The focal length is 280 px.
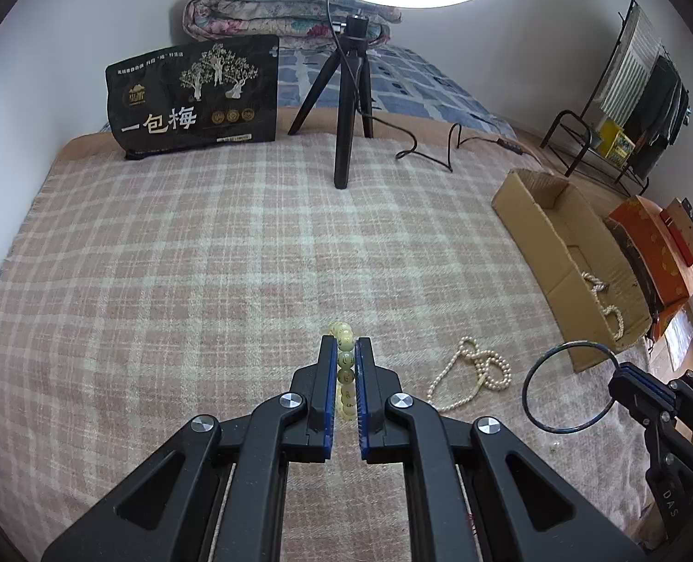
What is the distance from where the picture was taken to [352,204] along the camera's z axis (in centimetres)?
29.4

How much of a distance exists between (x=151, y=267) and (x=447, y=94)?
2.811ft

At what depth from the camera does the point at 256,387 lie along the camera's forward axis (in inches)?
7.11

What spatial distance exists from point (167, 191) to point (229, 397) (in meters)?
0.237

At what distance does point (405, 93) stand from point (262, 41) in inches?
18.62

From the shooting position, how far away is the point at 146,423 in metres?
0.147

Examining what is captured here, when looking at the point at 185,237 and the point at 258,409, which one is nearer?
the point at 258,409

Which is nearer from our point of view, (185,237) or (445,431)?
(445,431)

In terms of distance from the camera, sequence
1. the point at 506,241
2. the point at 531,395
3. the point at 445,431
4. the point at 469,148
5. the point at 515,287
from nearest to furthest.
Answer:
the point at 445,431
the point at 531,395
the point at 515,287
the point at 506,241
the point at 469,148

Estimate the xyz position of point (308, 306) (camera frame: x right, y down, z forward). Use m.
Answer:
(-0.030, 0.020, 0.223)

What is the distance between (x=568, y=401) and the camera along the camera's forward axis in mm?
206

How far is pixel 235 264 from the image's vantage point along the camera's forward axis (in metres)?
0.230

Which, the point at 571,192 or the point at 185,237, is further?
the point at 571,192

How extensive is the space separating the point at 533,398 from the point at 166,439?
30.3cm

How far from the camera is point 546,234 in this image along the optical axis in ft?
0.830

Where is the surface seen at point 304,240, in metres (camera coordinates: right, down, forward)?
(-0.039, -0.037, 0.258)

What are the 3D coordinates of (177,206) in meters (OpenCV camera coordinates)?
(-0.179, -0.078, 0.255)

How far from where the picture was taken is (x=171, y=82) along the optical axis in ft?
0.763

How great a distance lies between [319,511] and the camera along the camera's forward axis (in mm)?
141

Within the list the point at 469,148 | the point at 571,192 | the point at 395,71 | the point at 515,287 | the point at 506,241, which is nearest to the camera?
the point at 515,287

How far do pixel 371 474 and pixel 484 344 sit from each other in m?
0.146

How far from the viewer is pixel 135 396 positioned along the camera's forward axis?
0.504ft

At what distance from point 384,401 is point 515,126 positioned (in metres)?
2.238
